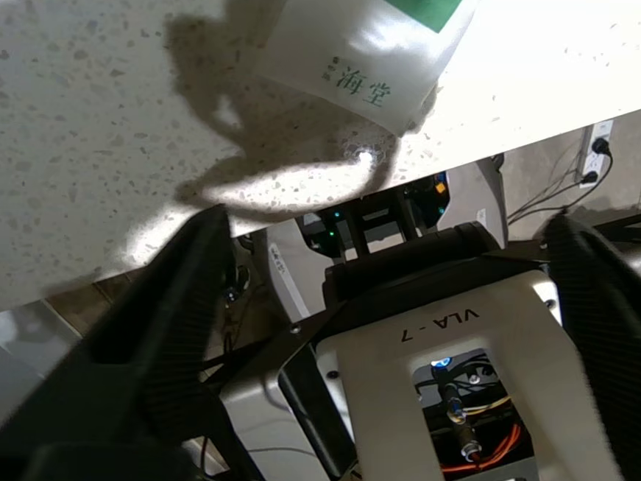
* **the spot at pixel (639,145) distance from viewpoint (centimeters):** 144.2
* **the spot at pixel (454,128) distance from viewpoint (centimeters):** 21.2
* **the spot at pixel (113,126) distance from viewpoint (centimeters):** 19.3
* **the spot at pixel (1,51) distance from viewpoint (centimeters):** 17.1
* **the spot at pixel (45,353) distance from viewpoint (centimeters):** 63.1
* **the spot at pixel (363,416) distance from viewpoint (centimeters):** 33.3
